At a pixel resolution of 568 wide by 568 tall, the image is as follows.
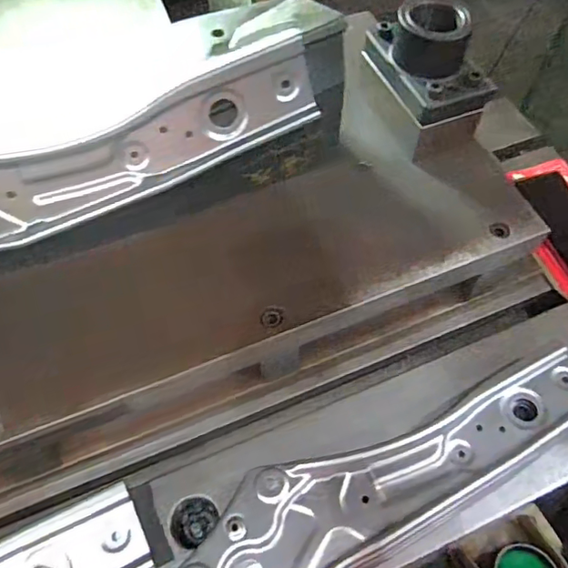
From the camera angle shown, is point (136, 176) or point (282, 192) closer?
point (136, 176)

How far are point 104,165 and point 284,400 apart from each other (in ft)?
0.985

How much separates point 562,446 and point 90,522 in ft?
1.504

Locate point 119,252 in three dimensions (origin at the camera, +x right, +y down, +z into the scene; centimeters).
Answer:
(-15.8, -3.0, 53.2)

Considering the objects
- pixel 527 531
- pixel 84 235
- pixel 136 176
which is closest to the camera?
pixel 136 176

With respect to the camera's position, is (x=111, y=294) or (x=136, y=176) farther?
(x=111, y=294)

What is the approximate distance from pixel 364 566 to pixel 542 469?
0.216 m

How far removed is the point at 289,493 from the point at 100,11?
1.013m

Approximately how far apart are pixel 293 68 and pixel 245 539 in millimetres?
404

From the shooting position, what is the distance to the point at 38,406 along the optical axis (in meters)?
0.498

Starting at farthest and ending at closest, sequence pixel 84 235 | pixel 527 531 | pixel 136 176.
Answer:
pixel 527 531
pixel 84 235
pixel 136 176

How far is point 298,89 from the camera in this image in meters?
0.477

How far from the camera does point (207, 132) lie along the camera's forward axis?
1.552ft

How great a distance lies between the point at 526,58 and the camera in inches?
81.67

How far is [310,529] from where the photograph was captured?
0.466 m

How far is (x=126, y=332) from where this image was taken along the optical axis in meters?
0.532

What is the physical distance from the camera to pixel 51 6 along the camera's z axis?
41.40 inches

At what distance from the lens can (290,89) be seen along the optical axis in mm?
477

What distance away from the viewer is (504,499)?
0.537 meters

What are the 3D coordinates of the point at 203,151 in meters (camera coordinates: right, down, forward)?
(-0.070, -0.117, 0.483)

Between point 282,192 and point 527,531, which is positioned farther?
point 527,531

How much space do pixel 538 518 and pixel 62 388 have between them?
562mm

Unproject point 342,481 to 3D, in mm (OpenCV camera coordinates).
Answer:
(54, 180, 491)
